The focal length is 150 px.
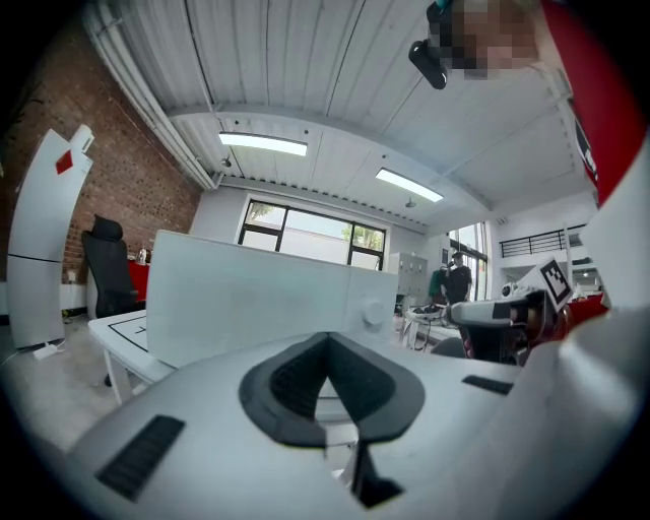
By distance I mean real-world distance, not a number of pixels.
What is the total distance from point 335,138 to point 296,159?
80.8 cm

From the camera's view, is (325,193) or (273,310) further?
(325,193)

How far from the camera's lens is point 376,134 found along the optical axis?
1527mm

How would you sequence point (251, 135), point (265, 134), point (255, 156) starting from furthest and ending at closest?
point (255, 156) > point (265, 134) > point (251, 135)

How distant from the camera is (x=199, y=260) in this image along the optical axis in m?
0.211

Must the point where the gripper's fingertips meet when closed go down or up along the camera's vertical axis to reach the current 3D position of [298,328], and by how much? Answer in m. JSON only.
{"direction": "down", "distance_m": 0.056}

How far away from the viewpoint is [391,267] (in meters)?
3.356

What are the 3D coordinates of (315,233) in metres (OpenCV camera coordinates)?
(-0.228, -0.626, 3.506)

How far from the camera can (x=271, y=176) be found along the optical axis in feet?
9.098

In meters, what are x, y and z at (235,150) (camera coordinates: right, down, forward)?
(-1.526, -1.857, 2.052)

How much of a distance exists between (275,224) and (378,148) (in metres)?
2.533

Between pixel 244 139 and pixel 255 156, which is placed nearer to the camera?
pixel 244 139

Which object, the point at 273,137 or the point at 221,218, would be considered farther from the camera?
the point at 221,218

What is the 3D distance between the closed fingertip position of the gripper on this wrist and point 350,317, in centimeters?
14.0

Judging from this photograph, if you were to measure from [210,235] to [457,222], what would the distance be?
544.8cm

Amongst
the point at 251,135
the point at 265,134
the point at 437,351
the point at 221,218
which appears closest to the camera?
the point at 437,351

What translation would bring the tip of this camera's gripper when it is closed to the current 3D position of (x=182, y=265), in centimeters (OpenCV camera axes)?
(-24.8, -4.4, 9.3)

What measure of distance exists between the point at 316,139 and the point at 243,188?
2021 mm

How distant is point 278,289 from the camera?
0.231 meters

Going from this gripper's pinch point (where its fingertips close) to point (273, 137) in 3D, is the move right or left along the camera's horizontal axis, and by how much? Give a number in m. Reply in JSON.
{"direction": "left", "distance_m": 0.619}

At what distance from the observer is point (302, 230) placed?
3.444 m

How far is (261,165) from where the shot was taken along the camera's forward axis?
2444 mm

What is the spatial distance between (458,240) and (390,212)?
308.0 cm

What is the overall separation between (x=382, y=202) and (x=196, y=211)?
4106 mm

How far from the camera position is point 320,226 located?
3544 millimetres

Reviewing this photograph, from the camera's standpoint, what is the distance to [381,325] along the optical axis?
249mm

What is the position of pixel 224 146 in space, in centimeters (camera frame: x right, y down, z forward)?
(-167.0, -189.4, 193.7)
